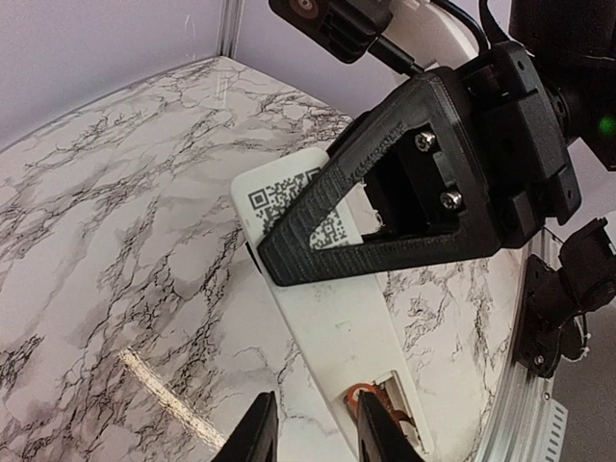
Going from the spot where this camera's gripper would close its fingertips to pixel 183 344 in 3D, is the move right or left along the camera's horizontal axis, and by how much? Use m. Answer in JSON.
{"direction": "left", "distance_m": 0.112}

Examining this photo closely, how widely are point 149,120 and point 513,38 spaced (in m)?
0.467

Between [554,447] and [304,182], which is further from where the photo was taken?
[554,447]

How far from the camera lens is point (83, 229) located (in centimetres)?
28.9

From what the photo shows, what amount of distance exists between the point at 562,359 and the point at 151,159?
0.606m

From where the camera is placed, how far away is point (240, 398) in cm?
23.5

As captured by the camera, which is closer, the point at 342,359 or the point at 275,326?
the point at 342,359

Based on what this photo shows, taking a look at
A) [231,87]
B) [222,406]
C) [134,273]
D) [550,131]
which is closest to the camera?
[550,131]

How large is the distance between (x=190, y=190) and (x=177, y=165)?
1.95 inches

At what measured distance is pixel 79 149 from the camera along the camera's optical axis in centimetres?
35.8

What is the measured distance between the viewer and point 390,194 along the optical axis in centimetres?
13.1

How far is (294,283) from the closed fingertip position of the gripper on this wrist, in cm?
4.0

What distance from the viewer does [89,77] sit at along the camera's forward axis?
42.1cm

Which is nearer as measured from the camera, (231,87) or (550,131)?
(550,131)

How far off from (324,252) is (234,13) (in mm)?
715

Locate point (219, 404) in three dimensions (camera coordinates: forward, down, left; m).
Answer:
(0.228, 0.132, 0.075)

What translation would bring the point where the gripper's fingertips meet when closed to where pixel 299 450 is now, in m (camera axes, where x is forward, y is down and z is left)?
(0.126, 0.115, 0.012)

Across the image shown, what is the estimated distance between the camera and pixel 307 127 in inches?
19.55

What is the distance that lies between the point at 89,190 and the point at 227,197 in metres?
0.174

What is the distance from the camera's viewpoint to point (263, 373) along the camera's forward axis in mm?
253

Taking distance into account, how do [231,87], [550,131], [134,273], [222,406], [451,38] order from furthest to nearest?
[231,87]
[134,273]
[222,406]
[451,38]
[550,131]

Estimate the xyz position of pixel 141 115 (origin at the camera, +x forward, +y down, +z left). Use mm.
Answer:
(429, -187, 264)

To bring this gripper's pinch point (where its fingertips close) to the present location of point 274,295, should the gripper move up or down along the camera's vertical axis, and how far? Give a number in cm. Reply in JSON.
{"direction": "up", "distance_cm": 3.4}

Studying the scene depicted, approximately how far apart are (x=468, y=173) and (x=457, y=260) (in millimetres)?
29

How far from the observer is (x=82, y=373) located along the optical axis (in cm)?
20.7

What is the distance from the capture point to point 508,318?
0.352 m

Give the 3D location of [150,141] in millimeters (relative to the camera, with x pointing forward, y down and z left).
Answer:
(398, -134, 226)
